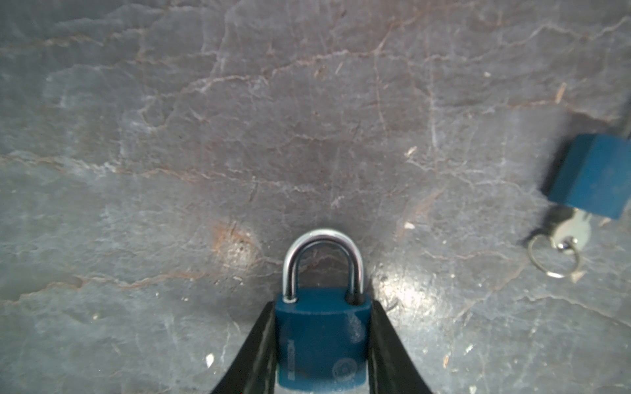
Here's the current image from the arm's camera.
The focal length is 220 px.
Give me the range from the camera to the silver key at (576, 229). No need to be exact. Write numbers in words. eight centimetres
